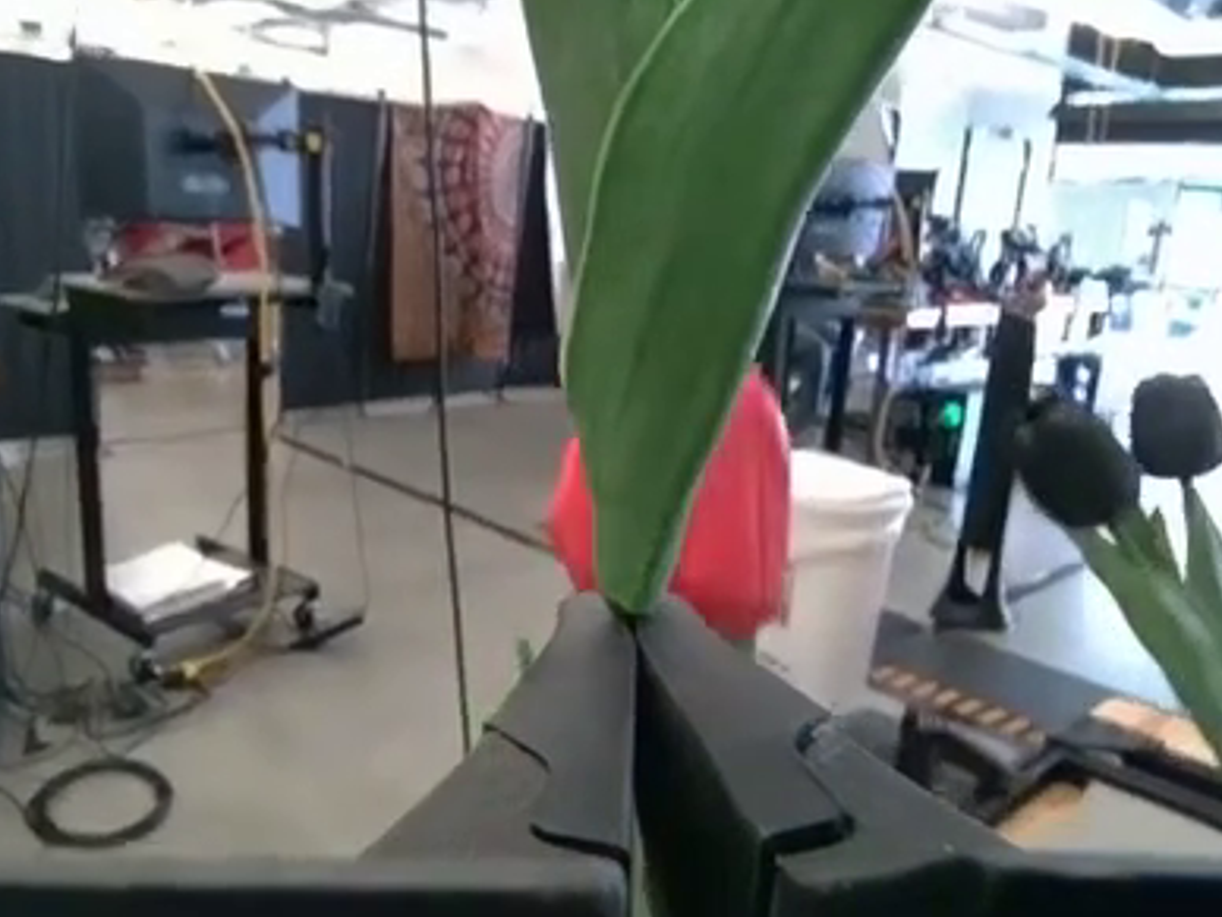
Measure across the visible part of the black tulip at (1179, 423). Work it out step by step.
Real size: about 4.0 cm
Opposite edges: (1179, 376), (1179, 477)
Size in the image = 477 - 376 = 101 px
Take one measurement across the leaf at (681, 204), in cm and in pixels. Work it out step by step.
Real size: about 1.8 cm
Opposite edges: (599, 167), (785, 253)
Size in the image = sqrt((785 - 599)^2 + (253 - 167)^2) = 205 px
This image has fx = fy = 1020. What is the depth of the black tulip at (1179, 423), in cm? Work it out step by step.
Distance from the camera = focal length * real size / size in the image = 1020 * 4.0 / 101 = 40.4 cm
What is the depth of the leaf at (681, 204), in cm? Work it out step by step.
Distance from the camera = focal length * real size / size in the image = 1020 * 1.8 / 205 = 9.0 cm
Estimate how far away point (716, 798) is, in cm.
7.2
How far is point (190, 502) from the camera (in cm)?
366.7
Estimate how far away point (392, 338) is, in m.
5.32
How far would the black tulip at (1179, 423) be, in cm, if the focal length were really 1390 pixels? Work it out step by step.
Distance from the camera = focal length * real size / size in the image = 1390 * 4.0 / 101 = 55.0 cm
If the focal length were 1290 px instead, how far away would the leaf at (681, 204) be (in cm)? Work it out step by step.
Distance from the camera = focal length * real size / size in the image = 1290 * 1.8 / 205 = 11.3 cm
